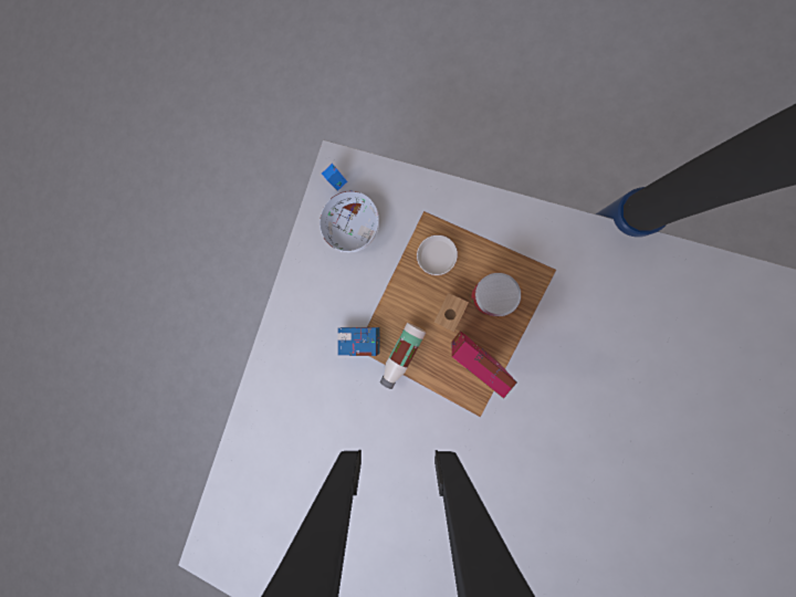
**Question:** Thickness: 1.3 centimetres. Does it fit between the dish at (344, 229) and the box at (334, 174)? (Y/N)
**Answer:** Y

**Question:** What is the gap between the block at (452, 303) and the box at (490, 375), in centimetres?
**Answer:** 1.1 centimetres

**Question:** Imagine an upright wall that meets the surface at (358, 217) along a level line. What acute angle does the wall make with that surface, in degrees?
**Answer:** 90°

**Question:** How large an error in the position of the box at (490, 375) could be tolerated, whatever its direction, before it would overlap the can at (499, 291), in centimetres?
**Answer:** 5.4 centimetres

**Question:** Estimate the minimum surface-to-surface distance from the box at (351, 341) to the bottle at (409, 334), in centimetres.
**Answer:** 2.3 centimetres

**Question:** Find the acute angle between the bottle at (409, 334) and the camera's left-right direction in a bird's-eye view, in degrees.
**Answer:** 62°

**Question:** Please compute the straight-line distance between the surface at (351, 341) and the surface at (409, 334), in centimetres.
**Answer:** 12.5 centimetres

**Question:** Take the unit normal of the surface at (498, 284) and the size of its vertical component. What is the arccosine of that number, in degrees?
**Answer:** 0°

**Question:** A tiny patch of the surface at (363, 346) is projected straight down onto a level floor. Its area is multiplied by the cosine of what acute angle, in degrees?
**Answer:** 0°

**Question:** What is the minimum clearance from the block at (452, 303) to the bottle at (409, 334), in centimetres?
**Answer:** 2.9 centimetres

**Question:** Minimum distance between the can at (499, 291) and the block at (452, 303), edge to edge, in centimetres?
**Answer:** 1.0 centimetres

